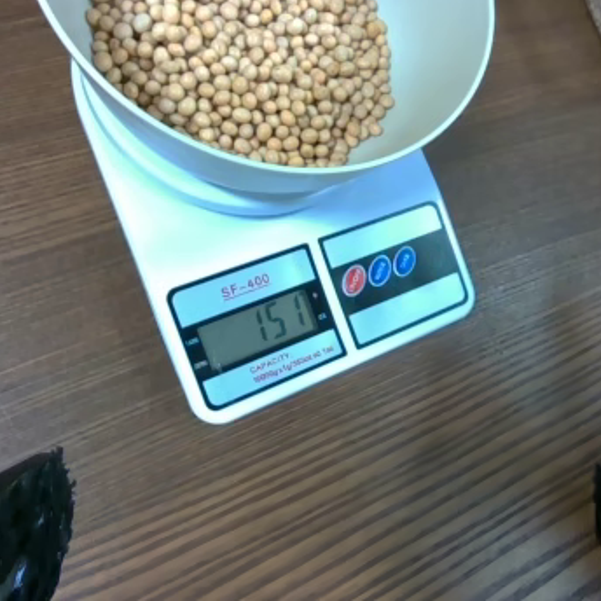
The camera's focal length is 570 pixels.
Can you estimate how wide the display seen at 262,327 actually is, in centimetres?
2.0 cm
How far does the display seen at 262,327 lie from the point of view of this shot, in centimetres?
About 25.5 cm from the camera.
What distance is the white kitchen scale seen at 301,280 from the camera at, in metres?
Close to 0.263 m.
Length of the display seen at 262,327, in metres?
0.051 m, roughly.
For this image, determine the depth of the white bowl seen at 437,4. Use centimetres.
It's about 24.8 cm away.
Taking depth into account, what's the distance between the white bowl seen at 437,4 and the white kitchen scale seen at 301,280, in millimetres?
Straight line: 136 mm.
